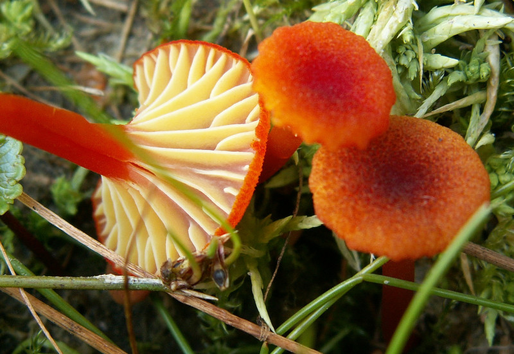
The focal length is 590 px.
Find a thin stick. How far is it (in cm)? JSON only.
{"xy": [290, 232], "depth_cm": 7.1}
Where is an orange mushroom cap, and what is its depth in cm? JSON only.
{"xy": [191, 150], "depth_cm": 6.2}
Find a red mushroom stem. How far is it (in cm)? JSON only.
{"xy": [395, 295], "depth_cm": 6.7}
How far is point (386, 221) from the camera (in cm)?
5.1
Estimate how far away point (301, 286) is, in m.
0.08
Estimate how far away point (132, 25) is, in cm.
9.3
